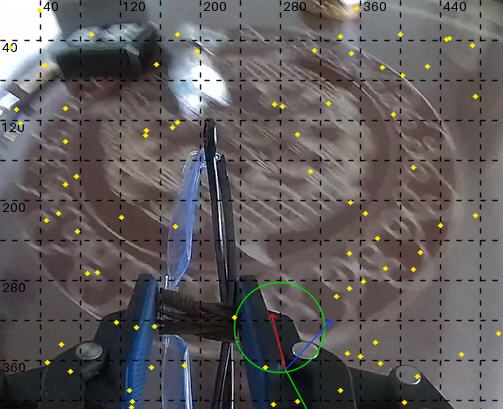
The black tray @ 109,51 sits 0.279m from the camera.
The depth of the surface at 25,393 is 0.058m.
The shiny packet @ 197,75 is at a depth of 0.242m.
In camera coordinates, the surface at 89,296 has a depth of 0.182m.
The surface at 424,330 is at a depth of 0.167m.
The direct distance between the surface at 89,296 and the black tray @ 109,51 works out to 0.225m.
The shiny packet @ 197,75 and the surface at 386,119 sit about 0.153m from each other.
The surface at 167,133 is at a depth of 0.255m.
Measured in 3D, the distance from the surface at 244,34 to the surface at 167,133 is 0.164m.
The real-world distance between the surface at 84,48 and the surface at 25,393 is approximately 0.321m.
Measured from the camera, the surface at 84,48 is 0.285m away.
